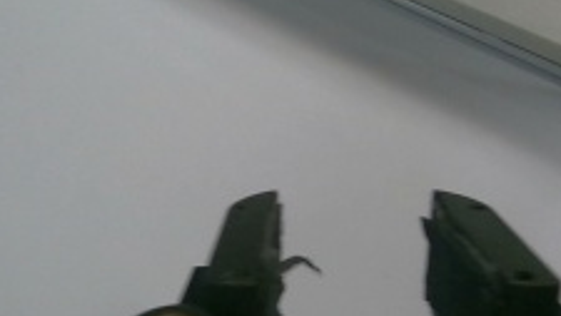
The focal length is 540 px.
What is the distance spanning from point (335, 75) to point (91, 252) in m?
0.12

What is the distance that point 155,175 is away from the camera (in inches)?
8.70

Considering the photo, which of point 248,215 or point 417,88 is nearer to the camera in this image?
point 248,215

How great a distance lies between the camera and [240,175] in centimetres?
21.6

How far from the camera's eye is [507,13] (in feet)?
0.75

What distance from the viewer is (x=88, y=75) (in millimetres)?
255

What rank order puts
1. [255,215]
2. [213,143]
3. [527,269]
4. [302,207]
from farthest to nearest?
[213,143] > [302,207] > [255,215] > [527,269]

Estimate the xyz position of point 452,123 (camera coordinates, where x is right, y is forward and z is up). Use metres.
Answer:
(0.070, 0.218, 0.014)

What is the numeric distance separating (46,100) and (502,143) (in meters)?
0.20

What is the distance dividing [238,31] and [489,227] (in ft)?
0.64

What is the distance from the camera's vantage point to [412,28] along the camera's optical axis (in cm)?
24.9

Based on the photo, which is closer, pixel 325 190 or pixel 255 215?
pixel 255 215

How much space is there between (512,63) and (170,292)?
6.66 inches

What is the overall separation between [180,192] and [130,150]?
0.104 ft

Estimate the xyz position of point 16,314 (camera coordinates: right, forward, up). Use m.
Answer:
(-0.095, 0.195, -0.057)

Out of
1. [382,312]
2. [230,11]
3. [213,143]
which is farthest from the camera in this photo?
[230,11]

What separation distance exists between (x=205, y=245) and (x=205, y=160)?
1.48 inches

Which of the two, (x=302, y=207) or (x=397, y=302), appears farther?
(x=302, y=207)

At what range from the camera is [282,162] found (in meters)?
0.22

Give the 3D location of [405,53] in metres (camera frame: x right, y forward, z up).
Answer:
(0.055, 0.241, 0.046)

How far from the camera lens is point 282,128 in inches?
8.91

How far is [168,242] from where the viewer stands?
0.20 metres

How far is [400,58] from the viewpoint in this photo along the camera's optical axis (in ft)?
0.79
